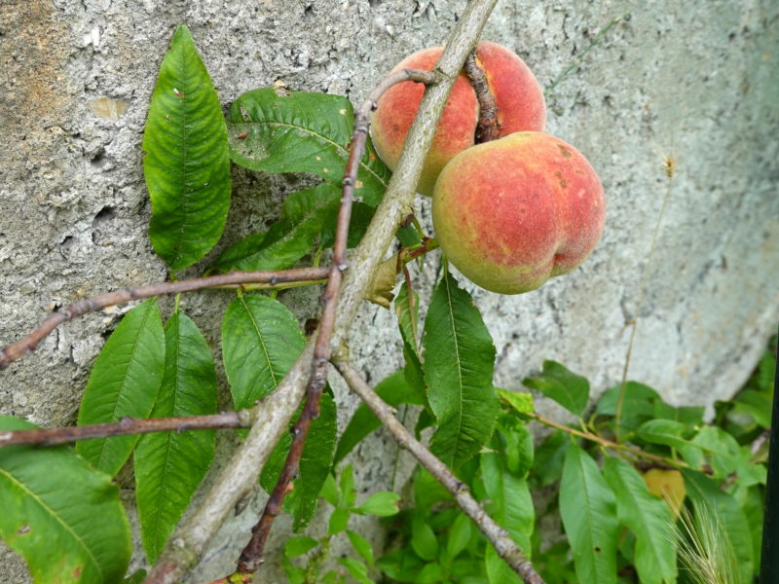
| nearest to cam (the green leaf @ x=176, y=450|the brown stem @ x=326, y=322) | brown stem |
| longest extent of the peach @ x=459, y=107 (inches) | 3 |
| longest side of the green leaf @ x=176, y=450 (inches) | 4 |
